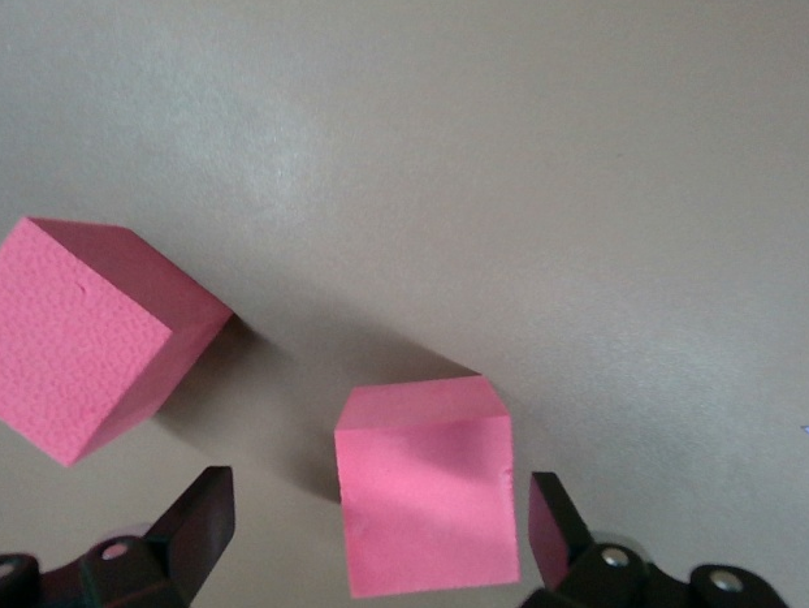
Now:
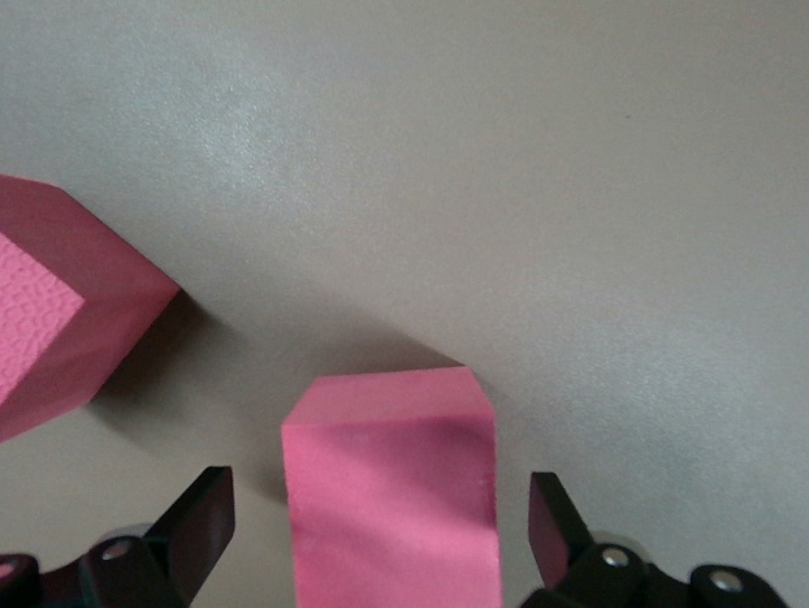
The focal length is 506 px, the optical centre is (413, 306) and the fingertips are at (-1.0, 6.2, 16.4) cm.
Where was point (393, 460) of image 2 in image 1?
[426, 459]
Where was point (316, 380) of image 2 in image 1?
[355, 390]
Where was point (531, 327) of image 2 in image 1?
[538, 340]
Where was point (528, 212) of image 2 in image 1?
[534, 240]
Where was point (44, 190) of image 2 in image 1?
[120, 233]
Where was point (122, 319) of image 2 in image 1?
[191, 343]
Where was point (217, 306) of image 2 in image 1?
[266, 327]
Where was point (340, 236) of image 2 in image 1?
[370, 264]
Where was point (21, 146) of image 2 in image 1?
[95, 194]
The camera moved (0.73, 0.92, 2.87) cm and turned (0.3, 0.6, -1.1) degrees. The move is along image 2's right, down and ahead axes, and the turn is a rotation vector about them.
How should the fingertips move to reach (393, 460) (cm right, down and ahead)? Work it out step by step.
Match in image 1: (426, 459)
Lens distortion: small
Without the rotation = (426, 459) rotated by (-0.3, -0.6, 1.1) degrees = (418, 462)
Shift in x = 418 - 393 = 25 px
Pixels from centre = 418 - 413 = 5 px
Depth = (focal length * move right - pixels from centre * move ahead) / shift = (506 * 0.73 - 5 * 2.87) / 25 = (369.38 - 14.35) / 25 = 355.03 / 25 = 14.2 cm
Right of the camera = (x - centre x) * depth / focal length = (393 - 413) * 14.2 / 506 = -0.6 cm
Down from the camera = (y - centre y) * depth / focal length = (460 - 306) * 14.2 / 506 = 4.3 cm
From the fingertips = (right, down, depth) - fingertips = (-0.6, 4.3, 14.2) - (-1.0, 6.2, 16.4) = (0.4, -1.9, -2.2) cm
Between the fingers? no
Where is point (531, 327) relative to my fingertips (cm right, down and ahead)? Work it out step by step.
Match in image 1: (538, 340)
Lens distortion: small
Without the rotation = (538, 340) rotated by (-0.3, -0.6, 1.1) degrees = (532, 345)
Shift in y = 345 - 327 = 18 px
Pixels from centre = 345 - 306 = 39 px
Depth = (focal length * move down - pixels from centre * move ahead) / shift = (506 * 0.92 - 39 * 2.87) / 18 = (465.52 - 111.93) / 18 = 353.59 / 18 = 19.6 cm
Right of the camera = (x - centre x) * depth / focal length = (531 - 413) * 19.6 / 506 = 4.6 cm
Down from the camera = (y - centre y) * depth / focal length = (327 - 306) * 19.6 / 506 = 0.8 cm
From the fingertips = (right, down, depth) - fingertips = (4.6, 0.8, 19.6) - (-1.0, 6.2, 16.4) = (5.6, -5.4, 3.2) cm
Between the fingers? no
